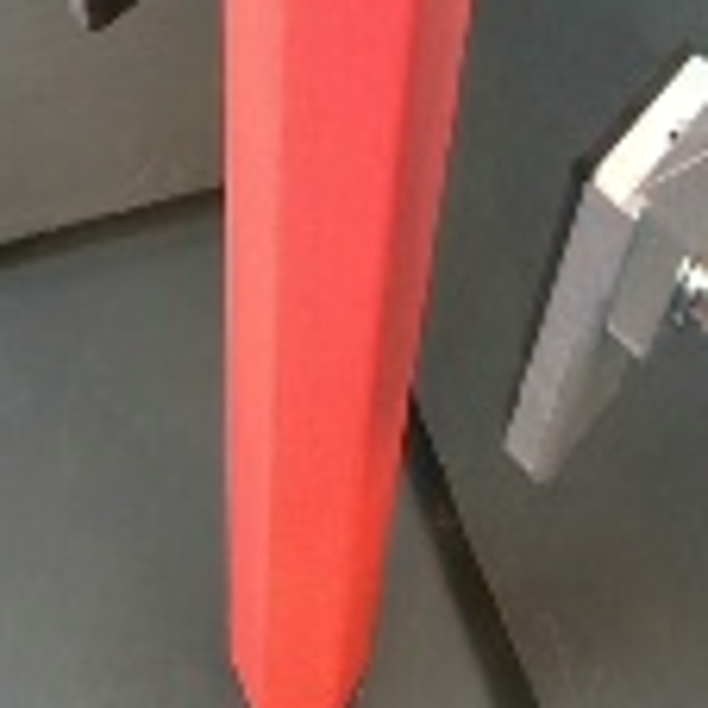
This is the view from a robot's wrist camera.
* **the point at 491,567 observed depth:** 236 mm
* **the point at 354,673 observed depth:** 221 mm
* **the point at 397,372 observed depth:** 165 mm
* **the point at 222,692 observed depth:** 227 mm
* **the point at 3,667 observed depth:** 224 mm
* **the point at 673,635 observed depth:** 208 mm
